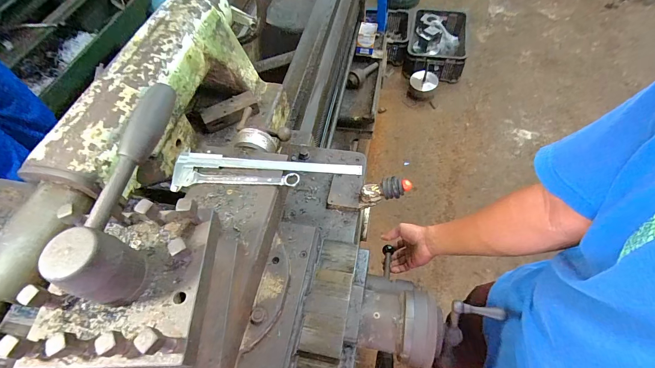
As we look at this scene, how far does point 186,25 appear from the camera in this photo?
21.08 inches

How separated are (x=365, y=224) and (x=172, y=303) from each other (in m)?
0.486

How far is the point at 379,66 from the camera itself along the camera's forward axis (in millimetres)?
1449

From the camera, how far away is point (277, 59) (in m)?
1.033

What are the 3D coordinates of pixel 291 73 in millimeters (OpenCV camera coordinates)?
(-98, -301, 866)

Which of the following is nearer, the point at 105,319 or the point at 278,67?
the point at 105,319

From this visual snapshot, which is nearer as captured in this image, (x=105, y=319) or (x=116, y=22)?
(x=105, y=319)

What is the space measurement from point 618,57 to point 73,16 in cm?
327.0

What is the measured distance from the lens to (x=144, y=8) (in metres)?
2.337

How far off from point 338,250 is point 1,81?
142.2 centimetres

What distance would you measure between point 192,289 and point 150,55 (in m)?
0.383

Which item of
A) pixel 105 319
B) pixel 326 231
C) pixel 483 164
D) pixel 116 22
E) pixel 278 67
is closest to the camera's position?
pixel 105 319

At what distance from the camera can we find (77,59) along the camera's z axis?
1.838m

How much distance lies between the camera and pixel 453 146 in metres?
1.748

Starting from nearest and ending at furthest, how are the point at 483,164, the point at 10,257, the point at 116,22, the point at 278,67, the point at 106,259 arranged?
the point at 106,259, the point at 10,257, the point at 278,67, the point at 483,164, the point at 116,22

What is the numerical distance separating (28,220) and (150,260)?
0.595 feet

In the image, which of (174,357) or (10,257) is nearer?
(174,357)

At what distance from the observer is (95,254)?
231 millimetres

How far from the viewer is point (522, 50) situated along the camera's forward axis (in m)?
2.081

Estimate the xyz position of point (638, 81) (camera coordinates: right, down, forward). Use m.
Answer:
(1.857, -0.612, 1.890)

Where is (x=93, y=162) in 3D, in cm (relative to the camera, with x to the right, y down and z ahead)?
(-28.5, -2.6, 38.5)

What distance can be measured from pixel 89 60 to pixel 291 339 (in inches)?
87.99

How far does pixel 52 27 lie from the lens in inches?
63.85
